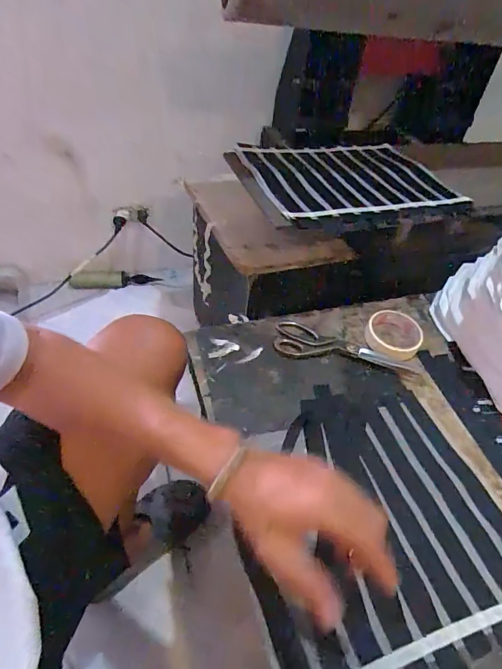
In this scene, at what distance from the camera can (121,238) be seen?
1237 mm

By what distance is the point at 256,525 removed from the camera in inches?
12.34

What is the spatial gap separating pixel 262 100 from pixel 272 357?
2.289ft

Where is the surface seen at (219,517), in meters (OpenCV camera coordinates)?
(-0.059, 0.348, 0.772)

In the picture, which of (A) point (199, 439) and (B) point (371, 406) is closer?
(A) point (199, 439)

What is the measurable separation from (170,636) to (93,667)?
0.12 metres

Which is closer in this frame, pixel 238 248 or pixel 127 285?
pixel 238 248

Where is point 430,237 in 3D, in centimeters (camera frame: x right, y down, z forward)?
(30.9, -16.7, 69.8)

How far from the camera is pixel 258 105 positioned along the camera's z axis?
1.01m

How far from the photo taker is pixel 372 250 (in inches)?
28.33

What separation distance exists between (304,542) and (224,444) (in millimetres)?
100

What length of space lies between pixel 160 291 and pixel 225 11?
78.3 centimetres

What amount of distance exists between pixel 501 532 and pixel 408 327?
0.32m

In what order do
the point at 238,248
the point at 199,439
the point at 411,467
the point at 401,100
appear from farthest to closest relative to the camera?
the point at 401,100, the point at 238,248, the point at 411,467, the point at 199,439

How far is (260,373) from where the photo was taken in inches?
23.52

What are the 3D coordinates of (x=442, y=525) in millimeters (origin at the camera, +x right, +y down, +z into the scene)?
(225, 225, 478)

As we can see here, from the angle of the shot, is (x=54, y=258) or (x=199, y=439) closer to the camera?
(x=199, y=439)

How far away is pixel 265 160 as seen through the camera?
27.67 inches

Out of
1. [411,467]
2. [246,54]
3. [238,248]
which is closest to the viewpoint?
[411,467]

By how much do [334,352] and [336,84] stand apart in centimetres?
54.4

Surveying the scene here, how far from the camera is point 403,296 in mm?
748

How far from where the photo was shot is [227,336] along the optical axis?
2.075 feet

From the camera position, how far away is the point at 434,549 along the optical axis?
0.46 metres
